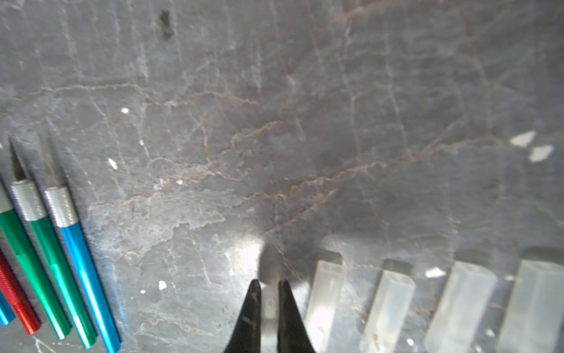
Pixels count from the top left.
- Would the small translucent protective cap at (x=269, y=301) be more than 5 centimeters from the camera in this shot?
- yes
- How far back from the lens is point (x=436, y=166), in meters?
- about 0.071 meters
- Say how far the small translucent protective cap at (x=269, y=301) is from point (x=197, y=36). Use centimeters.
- about 11.3 centimeters
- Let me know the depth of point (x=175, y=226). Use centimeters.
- about 10.0 centimeters
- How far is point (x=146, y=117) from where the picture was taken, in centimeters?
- about 8.5 centimeters
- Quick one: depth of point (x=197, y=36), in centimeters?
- about 7.2 centimeters
